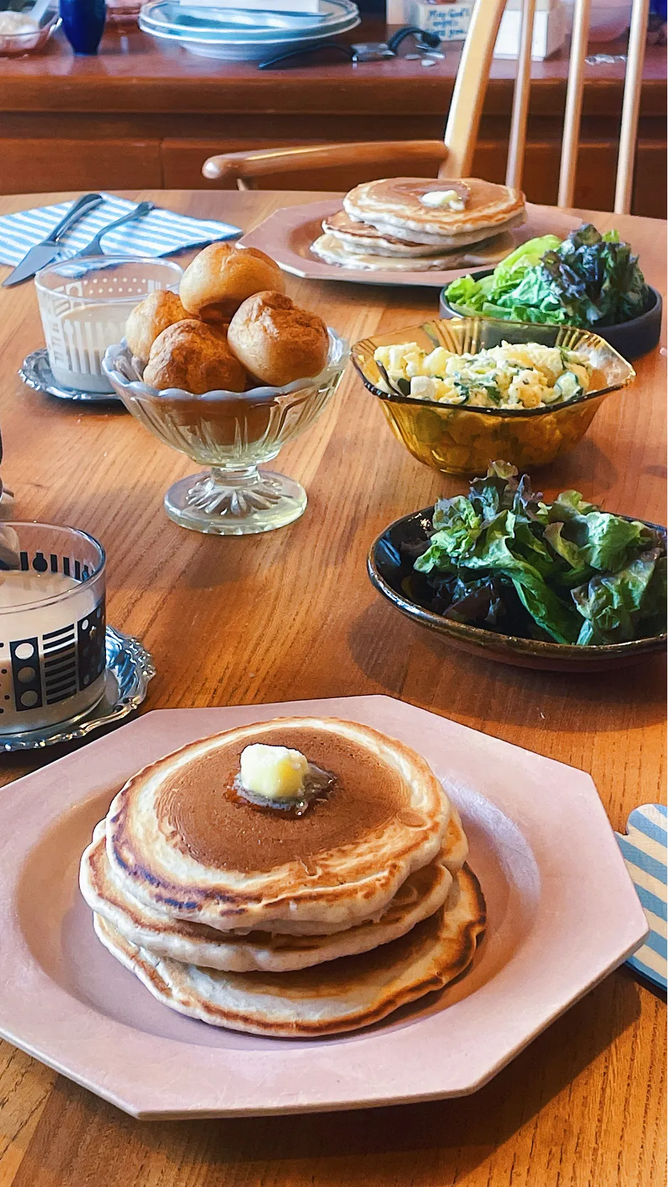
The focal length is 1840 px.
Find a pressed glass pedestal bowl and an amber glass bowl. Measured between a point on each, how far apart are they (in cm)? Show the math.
Pressed glass pedestal bowl: at (229, 442), depth ≈ 89.7 cm
Amber glass bowl: at (491, 426), depth ≈ 92.5 cm
Offset in the image plane ≈ 13.1 cm
Depth offset = 92.5 - 89.7 = 2.8 cm
Straight-line distance = √(offset in the image plane² + depth offset²) = √(13.1² + 2.8²) = 13.4 cm
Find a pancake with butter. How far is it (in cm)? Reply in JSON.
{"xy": [318, 984], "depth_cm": 63.3}
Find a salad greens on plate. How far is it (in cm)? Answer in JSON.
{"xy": [559, 282], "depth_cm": 107.2}
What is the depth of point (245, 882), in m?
0.63
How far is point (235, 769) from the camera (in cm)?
67.2
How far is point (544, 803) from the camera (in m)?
0.70
